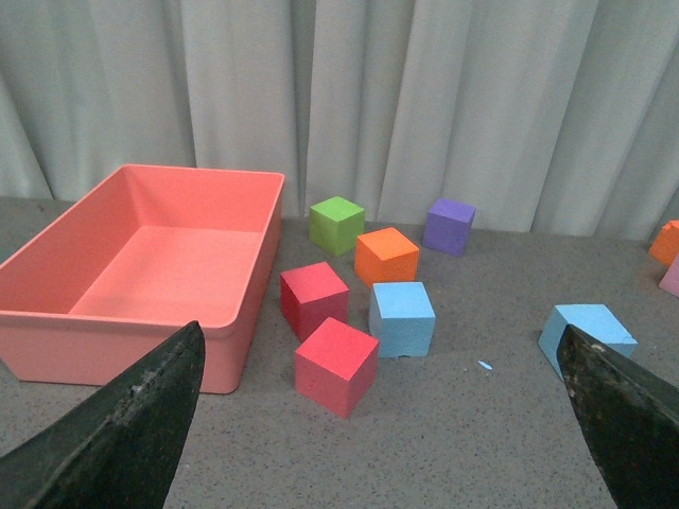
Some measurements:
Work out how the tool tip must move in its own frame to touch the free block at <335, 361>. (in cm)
1.1 centimetres to the left / 20.5 centimetres down / 21.4 centimetres forward

